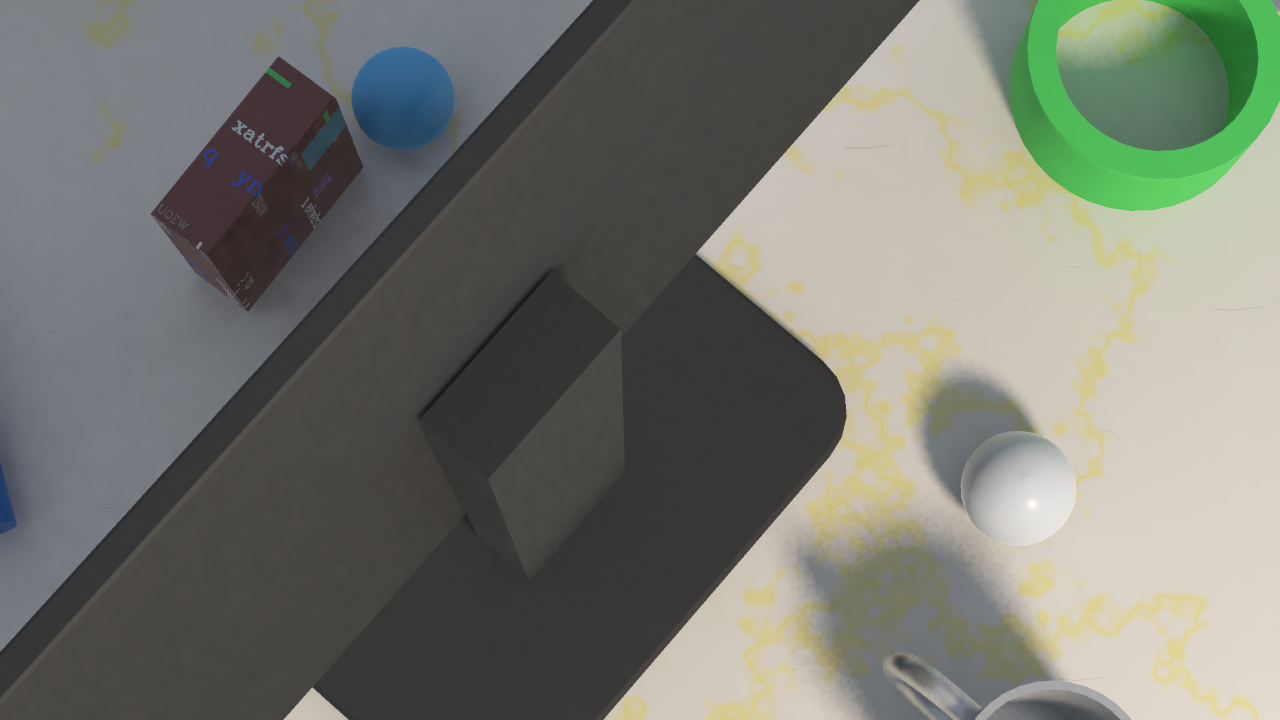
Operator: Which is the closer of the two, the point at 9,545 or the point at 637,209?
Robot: The point at 637,209.
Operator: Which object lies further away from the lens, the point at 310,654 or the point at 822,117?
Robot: The point at 822,117.
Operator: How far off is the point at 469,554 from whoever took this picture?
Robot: 95.7 cm.
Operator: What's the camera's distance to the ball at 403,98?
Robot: 96.1 cm.
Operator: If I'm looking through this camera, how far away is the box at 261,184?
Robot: 89.7 cm.
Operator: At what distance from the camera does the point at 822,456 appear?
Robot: 96.5 cm.
